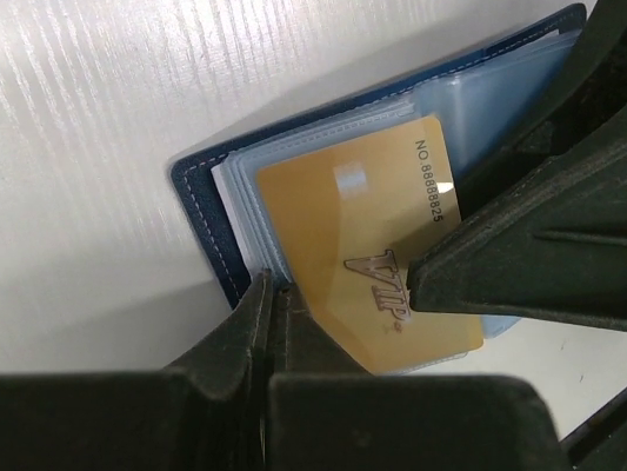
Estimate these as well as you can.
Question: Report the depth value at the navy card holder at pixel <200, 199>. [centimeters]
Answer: around 13.6 centimeters

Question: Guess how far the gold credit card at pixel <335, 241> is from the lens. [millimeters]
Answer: around 136 millimeters

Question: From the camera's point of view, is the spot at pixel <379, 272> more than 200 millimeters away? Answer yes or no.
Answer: no

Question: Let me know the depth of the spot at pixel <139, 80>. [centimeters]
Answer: around 12.2 centimeters

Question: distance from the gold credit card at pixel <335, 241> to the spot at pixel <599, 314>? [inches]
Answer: around 2.9 inches

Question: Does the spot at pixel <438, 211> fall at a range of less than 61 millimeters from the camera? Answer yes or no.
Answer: no

